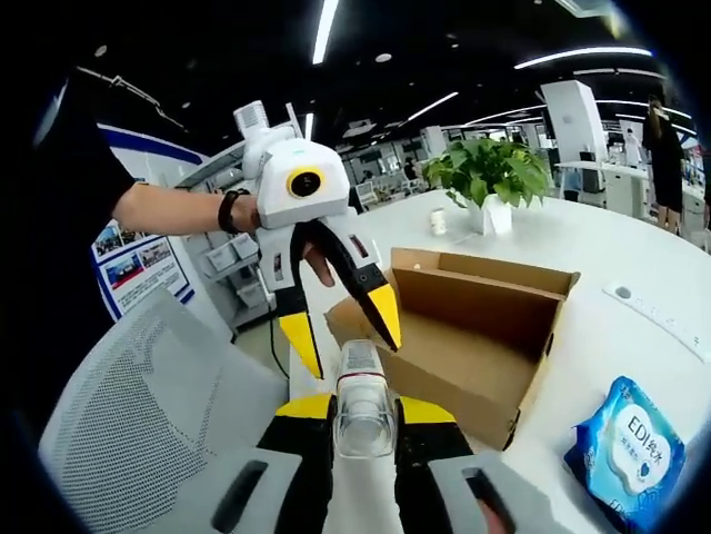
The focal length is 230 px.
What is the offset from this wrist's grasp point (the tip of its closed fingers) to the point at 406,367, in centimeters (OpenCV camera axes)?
(3.1, 2.9, 10.2)

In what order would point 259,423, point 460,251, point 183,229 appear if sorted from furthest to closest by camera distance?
point 460,251 → point 259,423 → point 183,229

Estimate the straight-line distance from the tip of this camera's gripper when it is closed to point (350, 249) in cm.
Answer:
10.5

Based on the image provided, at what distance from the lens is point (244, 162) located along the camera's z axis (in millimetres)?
151

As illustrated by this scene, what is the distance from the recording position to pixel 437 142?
505.3 centimetres

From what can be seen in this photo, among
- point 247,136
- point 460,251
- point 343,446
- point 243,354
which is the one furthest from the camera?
point 247,136

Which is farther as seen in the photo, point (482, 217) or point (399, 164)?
point (399, 164)

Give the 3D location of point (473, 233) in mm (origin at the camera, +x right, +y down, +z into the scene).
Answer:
(351, -168, 687)

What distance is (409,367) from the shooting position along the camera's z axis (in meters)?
0.223

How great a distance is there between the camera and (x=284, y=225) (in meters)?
0.185

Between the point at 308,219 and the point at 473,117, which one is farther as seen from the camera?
the point at 473,117

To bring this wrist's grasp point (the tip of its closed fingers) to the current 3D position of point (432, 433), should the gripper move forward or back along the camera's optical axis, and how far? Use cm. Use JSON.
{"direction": "back", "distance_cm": 5.8}

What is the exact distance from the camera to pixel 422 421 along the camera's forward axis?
0.260 feet

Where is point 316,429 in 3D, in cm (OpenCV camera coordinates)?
(-1.7, 5.1, 7.0)

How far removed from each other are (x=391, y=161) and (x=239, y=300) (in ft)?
15.973

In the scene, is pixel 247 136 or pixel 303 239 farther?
pixel 247 136

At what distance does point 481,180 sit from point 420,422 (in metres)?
0.592

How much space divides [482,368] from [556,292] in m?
0.205

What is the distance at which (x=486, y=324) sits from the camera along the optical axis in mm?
309

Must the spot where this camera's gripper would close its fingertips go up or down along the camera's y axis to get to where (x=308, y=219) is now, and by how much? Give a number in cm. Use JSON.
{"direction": "up", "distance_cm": 11.1}

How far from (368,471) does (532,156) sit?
2.527ft

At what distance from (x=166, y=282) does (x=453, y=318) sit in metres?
2.064

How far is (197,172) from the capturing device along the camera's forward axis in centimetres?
177.9

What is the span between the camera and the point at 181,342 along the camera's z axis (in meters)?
0.238

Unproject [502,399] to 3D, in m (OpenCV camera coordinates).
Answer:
(0.158, 0.131, 0.212)

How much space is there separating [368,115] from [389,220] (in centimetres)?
454.7

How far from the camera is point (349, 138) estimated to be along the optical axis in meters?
4.988
